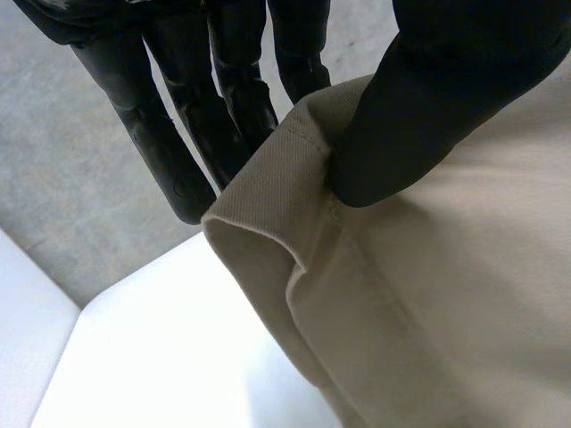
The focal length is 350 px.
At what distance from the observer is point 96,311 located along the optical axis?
0.61 meters

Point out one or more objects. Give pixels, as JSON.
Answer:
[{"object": "shorts", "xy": [429, 294]}]

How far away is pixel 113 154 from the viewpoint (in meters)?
0.61

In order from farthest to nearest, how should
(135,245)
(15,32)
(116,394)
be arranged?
(135,245)
(15,32)
(116,394)

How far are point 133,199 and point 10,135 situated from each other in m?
0.21

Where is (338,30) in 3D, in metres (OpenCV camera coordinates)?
(0.098, -0.351, 0.655)

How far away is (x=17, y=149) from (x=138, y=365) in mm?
410

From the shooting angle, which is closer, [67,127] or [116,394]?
[116,394]

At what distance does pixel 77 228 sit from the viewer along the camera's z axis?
62.5cm

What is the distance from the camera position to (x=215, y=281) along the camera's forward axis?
1.680 ft

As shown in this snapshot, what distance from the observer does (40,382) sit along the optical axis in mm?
478

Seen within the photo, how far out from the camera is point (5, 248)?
56.4cm

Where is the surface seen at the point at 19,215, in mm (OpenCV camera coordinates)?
(-456, -3, 592)

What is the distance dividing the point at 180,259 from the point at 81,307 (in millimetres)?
225

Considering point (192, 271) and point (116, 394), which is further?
point (192, 271)

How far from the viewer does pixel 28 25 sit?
51.9 cm

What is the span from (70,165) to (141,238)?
17.4 cm

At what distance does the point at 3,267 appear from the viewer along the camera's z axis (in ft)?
1.76
